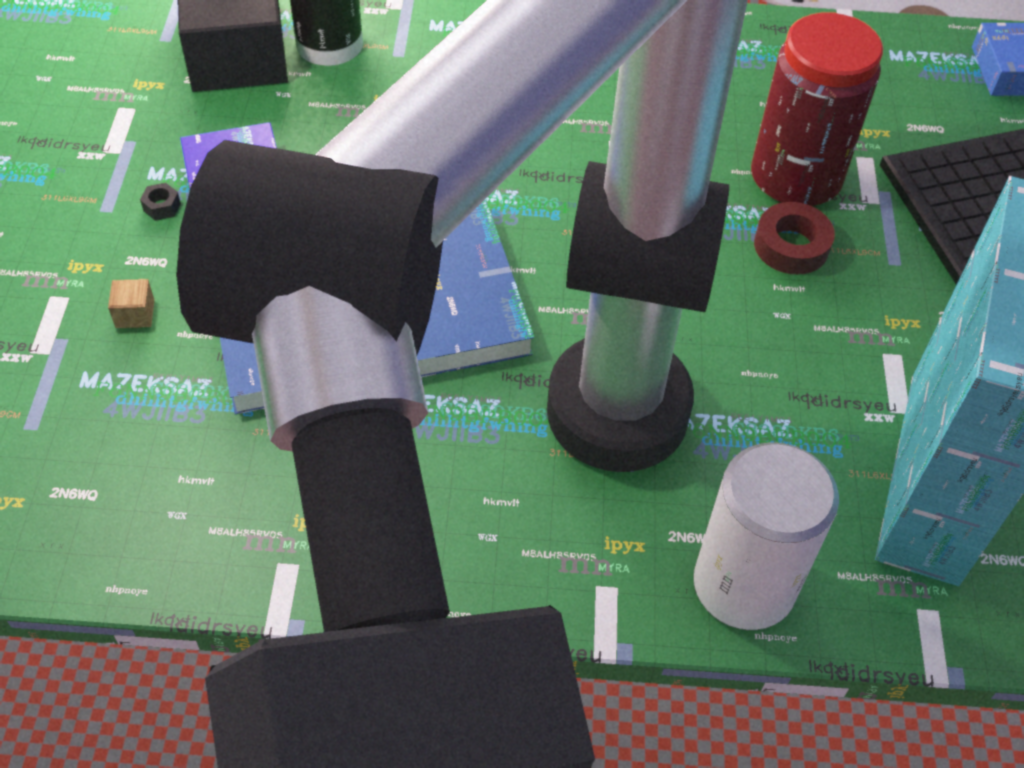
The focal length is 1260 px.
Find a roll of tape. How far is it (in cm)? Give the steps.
Pixel: (788, 252)
Opposite edges: (757, 227), (830, 248)
Size in pixels = sqrt((830 - 757)^2 + (248 - 227)^2) = 76 px
Physical size ≈ 5.7 cm
Depth = focal length * physical size / size in pixels = 1260 * 5.7 / 76 = 94.5 cm
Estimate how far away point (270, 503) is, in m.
0.841
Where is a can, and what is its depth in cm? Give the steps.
Pixel: (764, 534)
Opposite edges: (712, 512), (814, 560)
Size in pixels = sqrt((814 - 712)^2 + (560 - 512)^2) = 113 px
Physical size ≈ 6.4 cm
Depth = focal length * physical size / size in pixels = 1260 * 6.4 / 113 = 71.4 cm
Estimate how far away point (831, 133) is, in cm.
94.3
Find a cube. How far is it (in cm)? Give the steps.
Pixel: (131, 303)
Opposite edges: (130, 280), (132, 327)
Size in pixels = sqrt((132 - 130)^2 + (327 - 280)^2) = 47 px
Physical size ≈ 3.4 cm
Depth = focal length * physical size / size in pixels = 1260 * 3.4 / 47 = 91.1 cm
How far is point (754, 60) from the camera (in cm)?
111.6
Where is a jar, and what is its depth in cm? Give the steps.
Pixel: (816, 108)
Opposite edges: (783, 201), (845, 15)
Size in pixels = sqrt((845 - 783)^2 + (201 - 15)^2) = 196 px
Physical size ≈ 14.8 cm
Depth = focal length * physical size / size in pixels = 1260 * 14.8 / 196 = 95.1 cm
